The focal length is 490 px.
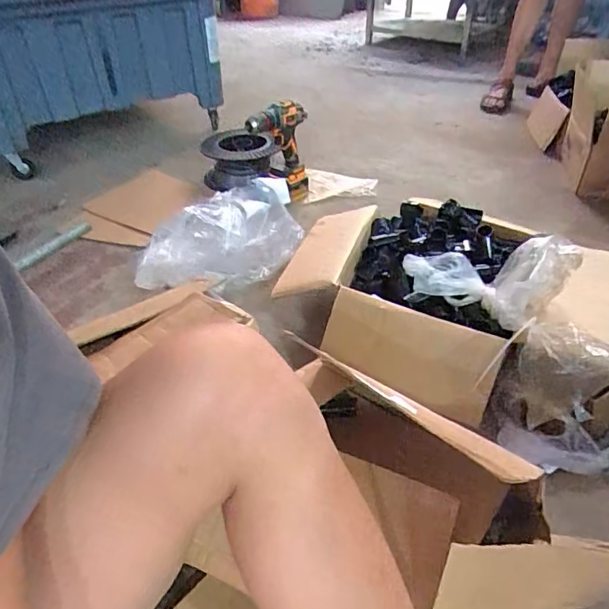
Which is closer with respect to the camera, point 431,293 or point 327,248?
point 431,293

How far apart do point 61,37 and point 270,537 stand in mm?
1603

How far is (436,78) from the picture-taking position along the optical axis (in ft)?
7.902

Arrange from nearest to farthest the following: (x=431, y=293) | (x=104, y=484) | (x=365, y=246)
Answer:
(x=104, y=484) < (x=431, y=293) < (x=365, y=246)

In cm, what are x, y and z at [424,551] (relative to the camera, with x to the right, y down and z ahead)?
(11.8, 24.2, 48.1)

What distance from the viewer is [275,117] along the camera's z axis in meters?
1.286

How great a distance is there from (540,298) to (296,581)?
20.21 inches

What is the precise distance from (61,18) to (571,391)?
1568 mm

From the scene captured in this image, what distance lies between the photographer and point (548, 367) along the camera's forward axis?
63.8cm

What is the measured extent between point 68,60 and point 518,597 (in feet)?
5.737

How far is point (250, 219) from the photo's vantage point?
103.4cm

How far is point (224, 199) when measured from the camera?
1.085 meters

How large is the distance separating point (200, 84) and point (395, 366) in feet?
4.802

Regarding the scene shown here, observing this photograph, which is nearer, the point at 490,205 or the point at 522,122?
the point at 490,205

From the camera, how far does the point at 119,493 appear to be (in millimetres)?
354

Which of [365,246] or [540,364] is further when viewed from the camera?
[365,246]

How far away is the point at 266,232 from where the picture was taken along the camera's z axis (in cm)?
102.3

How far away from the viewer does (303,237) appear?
3.493ft

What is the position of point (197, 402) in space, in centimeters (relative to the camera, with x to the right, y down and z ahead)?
(-7.6, 6.9, 34.7)

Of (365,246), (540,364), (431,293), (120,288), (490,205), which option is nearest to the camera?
(540,364)

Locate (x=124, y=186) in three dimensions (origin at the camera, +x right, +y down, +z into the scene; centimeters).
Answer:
(-59.9, -39.2, 163.5)

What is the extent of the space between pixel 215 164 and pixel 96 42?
566mm

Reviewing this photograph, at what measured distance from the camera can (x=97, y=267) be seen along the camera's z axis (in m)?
1.133
